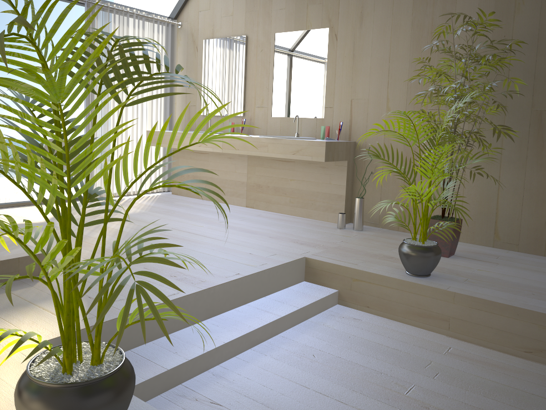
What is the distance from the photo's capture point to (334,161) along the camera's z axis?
458cm

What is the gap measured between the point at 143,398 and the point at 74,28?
5.16ft

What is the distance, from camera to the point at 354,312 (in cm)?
315

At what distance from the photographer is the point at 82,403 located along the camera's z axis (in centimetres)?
122

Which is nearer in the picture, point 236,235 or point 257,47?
point 236,235

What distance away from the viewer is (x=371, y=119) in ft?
14.6

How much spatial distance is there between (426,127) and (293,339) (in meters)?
1.42

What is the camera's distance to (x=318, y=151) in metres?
4.21

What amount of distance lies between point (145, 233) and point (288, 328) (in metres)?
1.82

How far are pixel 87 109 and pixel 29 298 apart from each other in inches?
68.4

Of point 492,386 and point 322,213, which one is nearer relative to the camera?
point 492,386

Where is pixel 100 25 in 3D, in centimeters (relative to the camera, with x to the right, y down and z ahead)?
(-180, -188, 505)

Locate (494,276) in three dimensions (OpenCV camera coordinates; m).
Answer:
(1.40, 0.45, 3.12)

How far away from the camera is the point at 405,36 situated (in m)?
4.18

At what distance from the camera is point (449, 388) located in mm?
2276

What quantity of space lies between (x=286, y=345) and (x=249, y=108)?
10.6 feet

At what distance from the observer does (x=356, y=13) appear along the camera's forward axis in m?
4.43

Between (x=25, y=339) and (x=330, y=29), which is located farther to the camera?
(x=330, y=29)

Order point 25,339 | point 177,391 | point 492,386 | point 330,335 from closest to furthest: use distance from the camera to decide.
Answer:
point 25,339
point 177,391
point 492,386
point 330,335

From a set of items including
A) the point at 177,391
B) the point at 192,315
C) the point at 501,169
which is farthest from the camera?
the point at 501,169

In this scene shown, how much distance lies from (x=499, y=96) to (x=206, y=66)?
3.23m

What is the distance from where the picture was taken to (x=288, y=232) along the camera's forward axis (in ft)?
13.6

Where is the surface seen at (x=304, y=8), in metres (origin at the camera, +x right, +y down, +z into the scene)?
(0.32, -1.95, 4.76)
